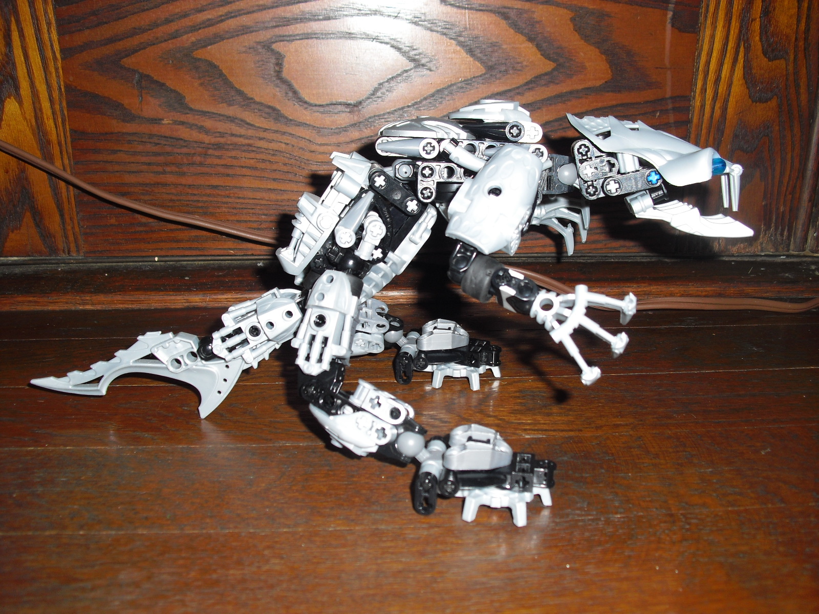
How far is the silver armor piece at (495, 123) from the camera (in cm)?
32.3
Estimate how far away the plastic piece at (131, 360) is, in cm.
37.5
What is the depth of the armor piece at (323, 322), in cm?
30.6
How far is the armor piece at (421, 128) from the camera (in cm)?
32.8
